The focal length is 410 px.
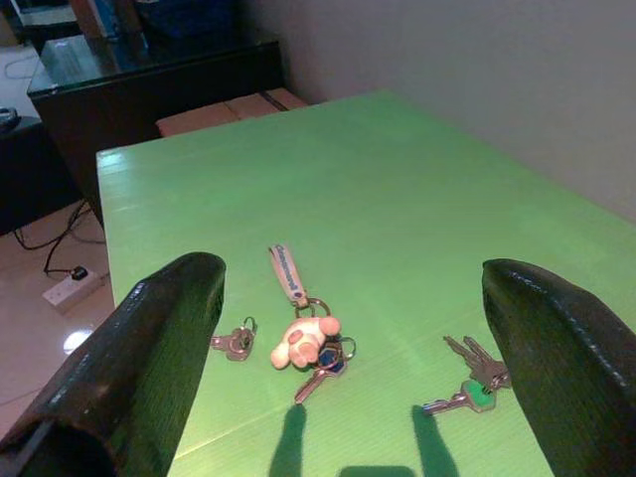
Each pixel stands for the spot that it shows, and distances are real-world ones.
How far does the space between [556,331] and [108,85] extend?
3.088 feet

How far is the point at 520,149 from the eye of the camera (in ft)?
1.56

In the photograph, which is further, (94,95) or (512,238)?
(94,95)

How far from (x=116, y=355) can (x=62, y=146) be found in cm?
94.5

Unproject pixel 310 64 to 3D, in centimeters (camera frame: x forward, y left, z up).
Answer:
(85.2, 2.6, 38.0)

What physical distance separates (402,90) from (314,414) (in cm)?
52.4

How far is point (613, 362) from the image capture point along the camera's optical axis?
6.1 centimetres

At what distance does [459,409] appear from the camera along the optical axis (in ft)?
0.86

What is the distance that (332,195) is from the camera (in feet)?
1.47

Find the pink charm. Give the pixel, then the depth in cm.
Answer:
[305, 341], 27.4 cm

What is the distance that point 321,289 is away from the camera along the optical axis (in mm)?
343

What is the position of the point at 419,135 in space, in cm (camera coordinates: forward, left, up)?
(54.6, -13.2, 14.5)

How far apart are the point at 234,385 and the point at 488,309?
0.22 meters

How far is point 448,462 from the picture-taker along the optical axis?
240 millimetres

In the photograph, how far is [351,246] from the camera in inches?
15.02

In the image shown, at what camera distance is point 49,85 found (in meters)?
0.80

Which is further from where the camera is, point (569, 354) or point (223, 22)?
point (223, 22)

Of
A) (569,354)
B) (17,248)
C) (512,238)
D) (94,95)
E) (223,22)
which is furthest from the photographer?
(17,248)
